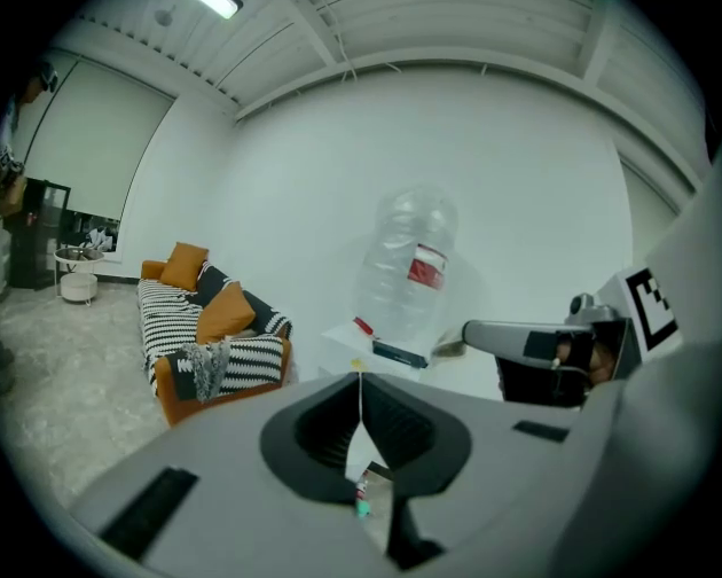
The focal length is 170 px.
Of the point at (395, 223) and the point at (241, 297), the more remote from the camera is the point at (241, 297).
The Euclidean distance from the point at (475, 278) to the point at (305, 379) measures 101 centimetres.
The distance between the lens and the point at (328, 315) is 88 centimetres.
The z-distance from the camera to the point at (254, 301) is 106 centimetres.
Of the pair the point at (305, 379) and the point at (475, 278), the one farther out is the point at (305, 379).
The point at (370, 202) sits 83 centimetres from the camera.
